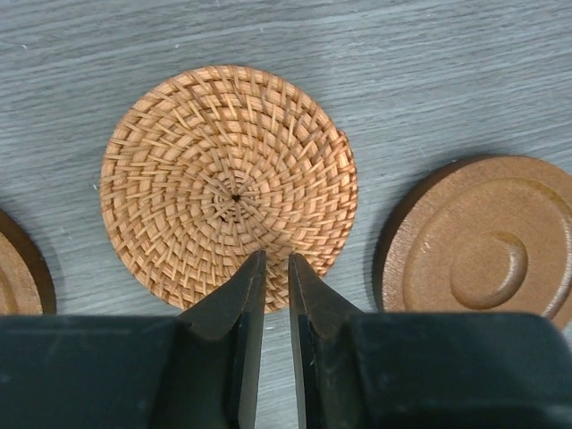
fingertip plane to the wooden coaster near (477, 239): 1.5 centimeters
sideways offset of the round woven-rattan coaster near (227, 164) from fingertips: 2.0 centimeters to the left
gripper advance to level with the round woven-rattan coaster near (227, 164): 2.7 centimeters
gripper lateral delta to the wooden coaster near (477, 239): 9.4 centimeters to the right
